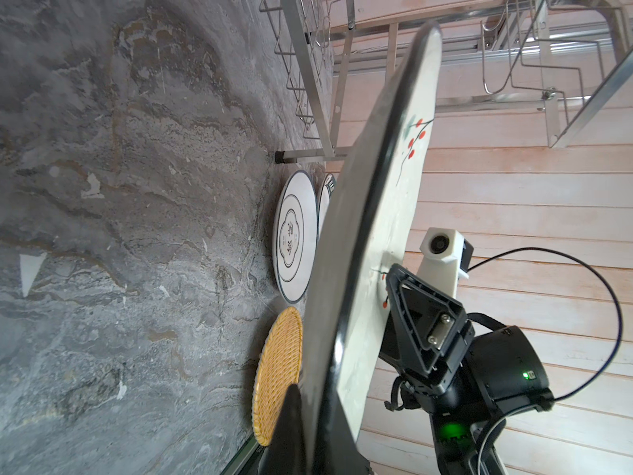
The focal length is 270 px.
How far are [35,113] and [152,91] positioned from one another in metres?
0.07

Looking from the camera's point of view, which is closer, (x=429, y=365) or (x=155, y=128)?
(x=155, y=128)

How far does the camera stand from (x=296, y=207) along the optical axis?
43.7 cm

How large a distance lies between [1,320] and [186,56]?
19.6 cm

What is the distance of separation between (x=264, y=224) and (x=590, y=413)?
767mm

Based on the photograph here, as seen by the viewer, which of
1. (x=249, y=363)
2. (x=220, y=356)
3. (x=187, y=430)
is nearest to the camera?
(x=187, y=430)

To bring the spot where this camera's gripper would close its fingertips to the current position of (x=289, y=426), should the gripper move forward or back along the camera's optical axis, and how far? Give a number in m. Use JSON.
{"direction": "back", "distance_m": 0.022}

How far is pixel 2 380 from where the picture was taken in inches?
4.51

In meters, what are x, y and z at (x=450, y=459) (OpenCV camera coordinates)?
(0.132, 0.205, 0.259)

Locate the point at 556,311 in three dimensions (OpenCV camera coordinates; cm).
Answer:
(52.3, 15.1, 58.7)

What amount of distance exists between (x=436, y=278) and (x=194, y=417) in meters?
0.27

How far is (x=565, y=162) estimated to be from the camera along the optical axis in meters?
0.60

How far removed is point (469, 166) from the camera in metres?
0.65

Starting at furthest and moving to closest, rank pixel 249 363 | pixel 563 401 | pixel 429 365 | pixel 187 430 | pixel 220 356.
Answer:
pixel 563 401
pixel 249 363
pixel 220 356
pixel 187 430
pixel 429 365

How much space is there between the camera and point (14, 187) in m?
0.12

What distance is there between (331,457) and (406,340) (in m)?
0.16

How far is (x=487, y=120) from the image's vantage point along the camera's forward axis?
644 millimetres

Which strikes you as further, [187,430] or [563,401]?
[563,401]

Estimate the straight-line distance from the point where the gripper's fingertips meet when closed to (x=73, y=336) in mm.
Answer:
140

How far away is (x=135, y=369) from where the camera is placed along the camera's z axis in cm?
18.0

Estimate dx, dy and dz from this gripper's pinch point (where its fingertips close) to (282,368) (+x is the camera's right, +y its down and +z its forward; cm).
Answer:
(-5.1, 13.9, 31.8)

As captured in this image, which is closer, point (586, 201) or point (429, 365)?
point (429, 365)

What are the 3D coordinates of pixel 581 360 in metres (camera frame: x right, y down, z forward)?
(0.563, 0.243, 0.570)

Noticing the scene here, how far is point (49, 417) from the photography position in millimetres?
132

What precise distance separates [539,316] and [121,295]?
0.76 meters

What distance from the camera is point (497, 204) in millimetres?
629

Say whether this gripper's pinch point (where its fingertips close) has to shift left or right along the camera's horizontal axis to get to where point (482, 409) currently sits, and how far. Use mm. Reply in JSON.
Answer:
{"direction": "right", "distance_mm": 168}
